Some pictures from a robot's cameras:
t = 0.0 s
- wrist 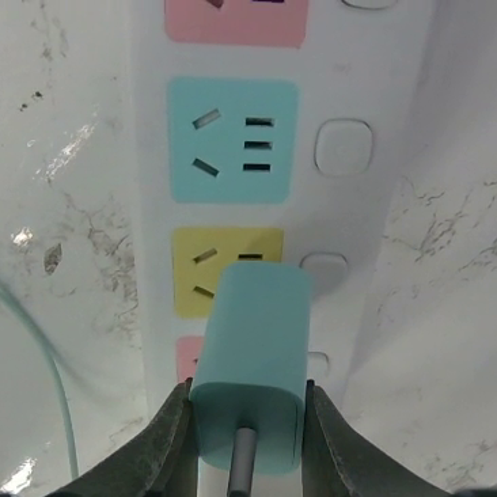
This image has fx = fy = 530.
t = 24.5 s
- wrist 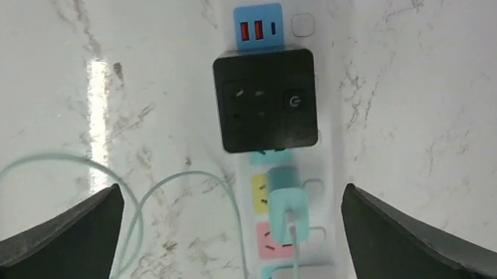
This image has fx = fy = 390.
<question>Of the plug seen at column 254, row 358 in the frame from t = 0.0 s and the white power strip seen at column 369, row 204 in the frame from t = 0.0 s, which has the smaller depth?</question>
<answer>The plug</answer>
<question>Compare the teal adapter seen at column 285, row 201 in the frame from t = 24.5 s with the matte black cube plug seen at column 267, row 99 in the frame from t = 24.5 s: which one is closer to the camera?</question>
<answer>The matte black cube plug</answer>
